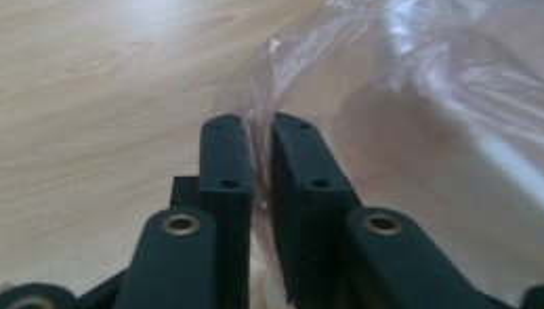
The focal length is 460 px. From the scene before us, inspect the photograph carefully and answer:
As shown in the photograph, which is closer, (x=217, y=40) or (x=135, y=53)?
(x=135, y=53)

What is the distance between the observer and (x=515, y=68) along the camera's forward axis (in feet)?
0.44

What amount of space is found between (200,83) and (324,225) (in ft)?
0.73

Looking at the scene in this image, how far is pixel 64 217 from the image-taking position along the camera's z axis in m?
0.21

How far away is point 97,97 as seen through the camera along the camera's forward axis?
0.26m

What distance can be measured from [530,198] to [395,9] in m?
0.07

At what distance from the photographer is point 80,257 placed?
0.20 metres

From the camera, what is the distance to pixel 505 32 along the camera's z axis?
0.14m

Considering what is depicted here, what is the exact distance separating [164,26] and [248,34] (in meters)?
0.06

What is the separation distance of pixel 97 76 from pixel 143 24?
0.06 m

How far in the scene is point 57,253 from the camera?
0.659ft

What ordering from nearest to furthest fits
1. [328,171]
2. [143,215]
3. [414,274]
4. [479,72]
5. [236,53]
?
[414,274]
[328,171]
[479,72]
[143,215]
[236,53]

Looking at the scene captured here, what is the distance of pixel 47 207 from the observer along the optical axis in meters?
0.21

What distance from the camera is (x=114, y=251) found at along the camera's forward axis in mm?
210

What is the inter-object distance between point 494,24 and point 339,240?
0.10 meters

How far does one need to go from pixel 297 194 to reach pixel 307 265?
0.01m

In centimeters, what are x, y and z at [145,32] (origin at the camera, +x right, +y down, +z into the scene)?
(-8.7, -8.4, 30.1)

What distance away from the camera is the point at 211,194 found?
79mm

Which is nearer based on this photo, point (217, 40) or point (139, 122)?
point (139, 122)

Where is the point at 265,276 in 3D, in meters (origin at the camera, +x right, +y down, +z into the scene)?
(-0.004, 0.058, 0.224)

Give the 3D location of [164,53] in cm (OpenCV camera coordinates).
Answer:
(-7.2, -6.7, 29.5)

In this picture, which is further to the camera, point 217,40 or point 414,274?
point 217,40

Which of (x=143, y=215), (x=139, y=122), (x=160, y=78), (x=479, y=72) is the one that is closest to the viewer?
(x=479, y=72)
